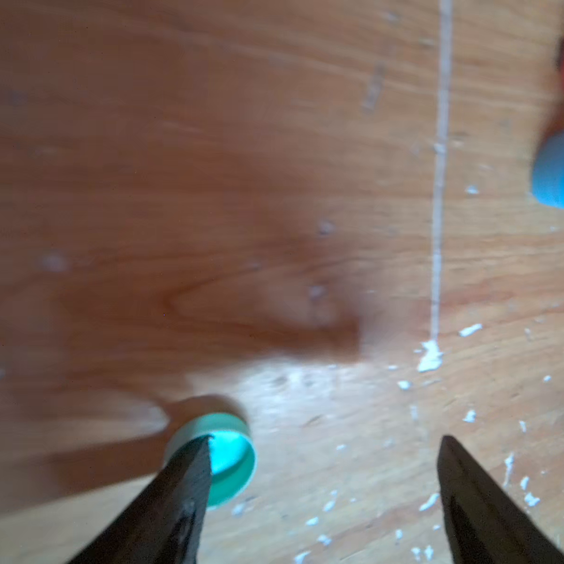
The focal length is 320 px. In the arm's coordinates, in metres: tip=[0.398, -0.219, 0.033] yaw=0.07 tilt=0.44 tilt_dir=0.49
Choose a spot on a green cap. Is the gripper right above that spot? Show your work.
Green cap: at (234, 464)
Spot straight below the gripper: (302, 419)
Offset right in the image ≈ -0.024 m
Offset up in the image ≈ -0.007 m
Image right, in the arm's axes = (cos(yaw), sin(yaw)) = (cos(0.07), sin(0.07)) = (0.998, 0.070)
Image up, in the arm's axes = (-sin(yaw), cos(yaw)) = (-0.070, 0.998)
Move = offset right × image right + offset up × image up = -0.024 × (0.998, 0.070) + (-0.007) × (-0.070, 0.998) = (-0.023, -0.009) m
Goal = tip + move = (0.398, -0.219) + (-0.023, -0.009) = (0.375, -0.228) m
Length of the move = √((-0.023)² + (-0.009)²) = 0.025 m
Lined up (within 0.02 m)? 0.025 ≥ 0.02, so no
